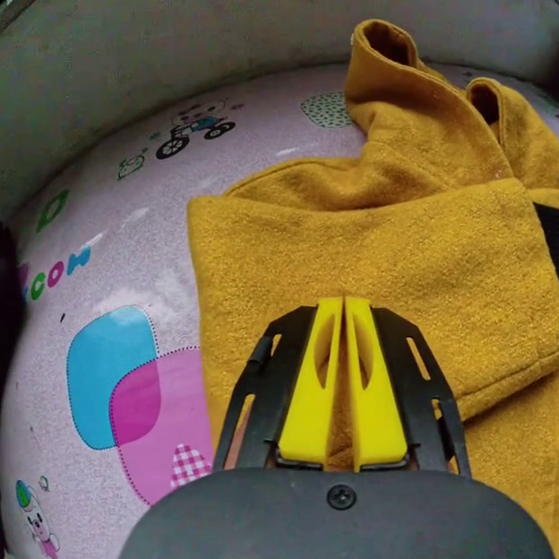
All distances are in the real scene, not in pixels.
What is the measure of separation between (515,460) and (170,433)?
0.981ft

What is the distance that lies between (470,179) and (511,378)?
207 millimetres

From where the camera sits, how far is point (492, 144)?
191mm

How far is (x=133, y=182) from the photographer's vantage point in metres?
0.37

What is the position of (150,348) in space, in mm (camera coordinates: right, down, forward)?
(-130, 64, 232)

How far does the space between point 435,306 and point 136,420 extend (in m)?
0.28

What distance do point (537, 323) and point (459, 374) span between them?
0.07 metres

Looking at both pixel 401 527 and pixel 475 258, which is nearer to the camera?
pixel 401 527

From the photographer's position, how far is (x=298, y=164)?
0.24 meters

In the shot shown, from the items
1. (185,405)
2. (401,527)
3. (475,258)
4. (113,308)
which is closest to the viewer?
(401,527)

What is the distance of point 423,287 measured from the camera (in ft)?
0.54

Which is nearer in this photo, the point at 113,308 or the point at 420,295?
the point at 420,295

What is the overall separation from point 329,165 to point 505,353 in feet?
0.79

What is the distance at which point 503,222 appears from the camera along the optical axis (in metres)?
0.14

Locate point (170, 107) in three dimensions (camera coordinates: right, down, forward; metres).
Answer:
(-0.268, -0.397, 0.497)

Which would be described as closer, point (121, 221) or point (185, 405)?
point (185, 405)

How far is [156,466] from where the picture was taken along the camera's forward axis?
180mm

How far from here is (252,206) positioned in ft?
0.71

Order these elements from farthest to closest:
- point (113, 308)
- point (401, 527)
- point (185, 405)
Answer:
point (113, 308), point (185, 405), point (401, 527)

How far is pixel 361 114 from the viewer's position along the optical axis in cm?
29.9

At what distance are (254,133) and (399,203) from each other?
10.45 inches

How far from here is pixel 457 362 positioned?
13.3 centimetres

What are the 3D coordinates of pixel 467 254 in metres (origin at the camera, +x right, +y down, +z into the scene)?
(0.137, -0.022, 0.153)
